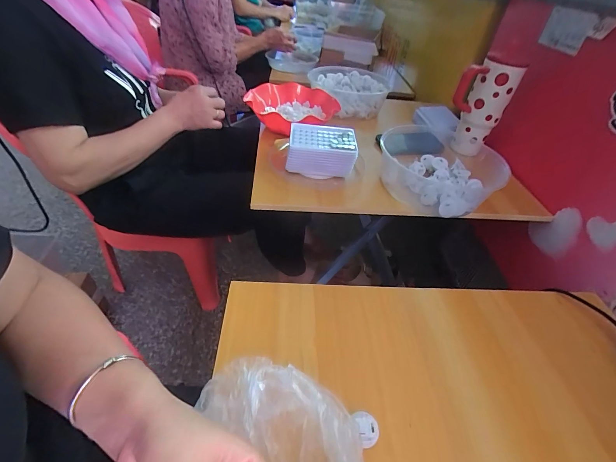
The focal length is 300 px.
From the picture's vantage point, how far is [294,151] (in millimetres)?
568

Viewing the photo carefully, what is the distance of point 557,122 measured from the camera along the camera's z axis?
0.844 m

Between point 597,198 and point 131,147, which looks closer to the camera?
point 131,147

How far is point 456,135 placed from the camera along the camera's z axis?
83.7cm

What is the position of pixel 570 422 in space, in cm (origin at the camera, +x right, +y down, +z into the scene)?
(31.2, 22.7, 35.8)

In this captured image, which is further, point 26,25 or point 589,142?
point 589,142

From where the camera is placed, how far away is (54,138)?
562 mm

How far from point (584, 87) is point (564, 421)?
2.737ft

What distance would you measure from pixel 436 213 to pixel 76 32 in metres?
0.890

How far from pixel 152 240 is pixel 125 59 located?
1.503ft

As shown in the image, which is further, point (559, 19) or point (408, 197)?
point (559, 19)

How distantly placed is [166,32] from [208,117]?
1.206 meters

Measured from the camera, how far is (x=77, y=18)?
679 mm

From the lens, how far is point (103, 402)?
21.5cm

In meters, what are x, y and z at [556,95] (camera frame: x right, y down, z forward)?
(0.669, -0.364, 0.810)

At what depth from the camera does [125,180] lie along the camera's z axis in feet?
2.132

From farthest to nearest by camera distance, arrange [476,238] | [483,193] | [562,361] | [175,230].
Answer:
[476,238]
[175,230]
[483,193]
[562,361]

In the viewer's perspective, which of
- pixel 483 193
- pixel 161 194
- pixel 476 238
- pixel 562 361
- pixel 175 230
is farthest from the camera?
pixel 476 238

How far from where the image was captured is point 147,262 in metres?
1.135

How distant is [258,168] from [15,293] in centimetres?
45.1

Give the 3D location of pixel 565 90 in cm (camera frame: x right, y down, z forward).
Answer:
(68.2, -37.1, 79.6)

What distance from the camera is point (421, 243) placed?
1209 mm

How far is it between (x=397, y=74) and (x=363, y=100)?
4.714 feet
